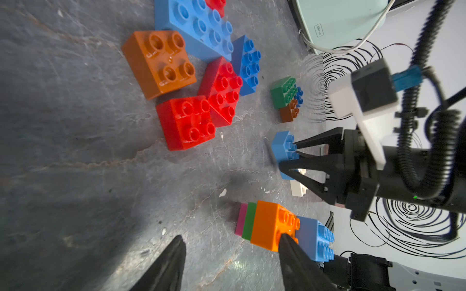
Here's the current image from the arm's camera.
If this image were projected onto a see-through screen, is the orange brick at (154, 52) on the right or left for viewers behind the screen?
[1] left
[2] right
2

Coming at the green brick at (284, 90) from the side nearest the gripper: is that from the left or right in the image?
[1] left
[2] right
1

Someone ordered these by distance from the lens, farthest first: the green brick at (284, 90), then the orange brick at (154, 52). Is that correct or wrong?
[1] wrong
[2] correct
2

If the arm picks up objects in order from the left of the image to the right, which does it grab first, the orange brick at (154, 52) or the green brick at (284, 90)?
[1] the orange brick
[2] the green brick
1

